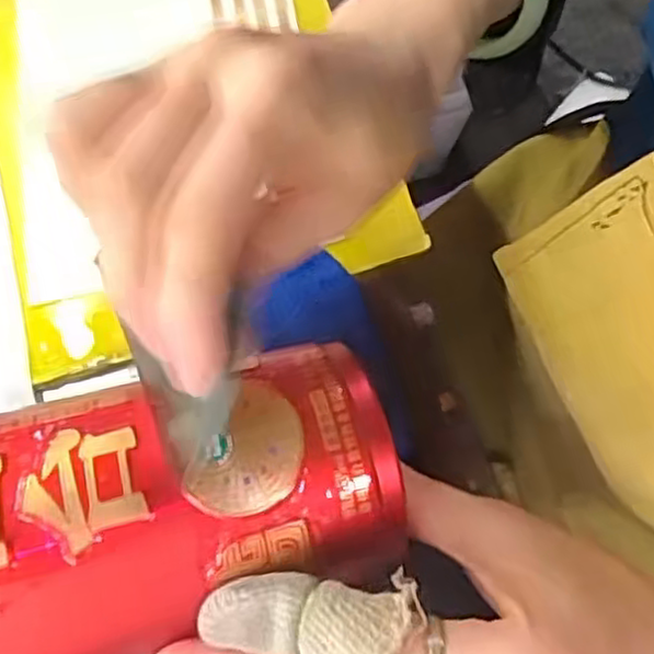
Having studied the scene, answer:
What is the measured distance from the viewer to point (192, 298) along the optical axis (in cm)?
17.6

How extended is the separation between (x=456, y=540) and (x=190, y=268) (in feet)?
0.41

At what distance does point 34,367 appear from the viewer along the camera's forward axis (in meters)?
0.35

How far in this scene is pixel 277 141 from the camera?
0.578 ft

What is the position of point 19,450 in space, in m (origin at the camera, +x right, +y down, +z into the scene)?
(-0.087, 0.033, 0.213)

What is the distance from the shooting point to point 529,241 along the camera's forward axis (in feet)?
0.79

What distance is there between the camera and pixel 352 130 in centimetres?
19.9

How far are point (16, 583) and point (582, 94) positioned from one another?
461mm

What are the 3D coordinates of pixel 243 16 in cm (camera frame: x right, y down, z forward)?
(-5.5, -20.3, 44.3)

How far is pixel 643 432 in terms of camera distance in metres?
0.21

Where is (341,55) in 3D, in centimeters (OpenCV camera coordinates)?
(0.4, -8.0, 20.1)

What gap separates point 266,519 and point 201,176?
10.0 centimetres

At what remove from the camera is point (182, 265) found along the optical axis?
0.566ft

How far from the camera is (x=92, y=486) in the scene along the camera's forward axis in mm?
208

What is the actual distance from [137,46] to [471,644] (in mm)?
417

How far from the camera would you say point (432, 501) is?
24.8 cm

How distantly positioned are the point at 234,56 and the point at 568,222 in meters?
0.11

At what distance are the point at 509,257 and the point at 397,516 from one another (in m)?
0.09
